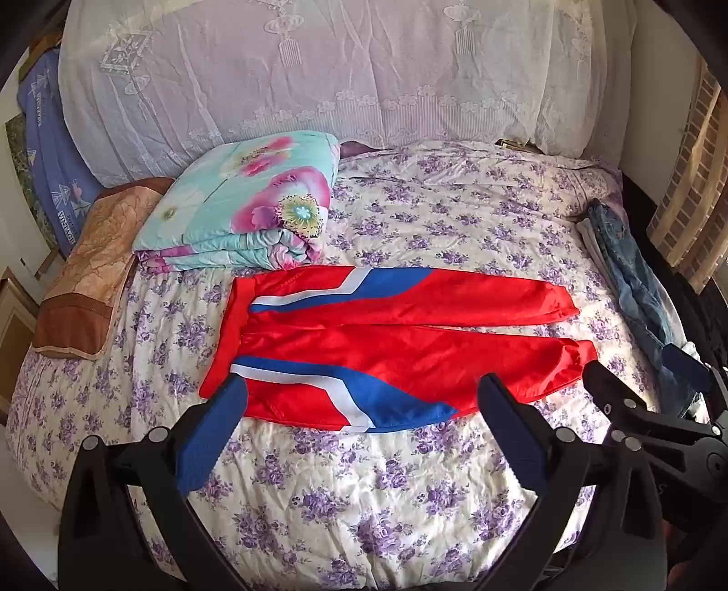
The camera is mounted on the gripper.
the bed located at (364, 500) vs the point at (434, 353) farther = point at (434, 353)
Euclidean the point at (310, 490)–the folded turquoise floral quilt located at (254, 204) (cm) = 47
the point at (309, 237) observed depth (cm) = 47
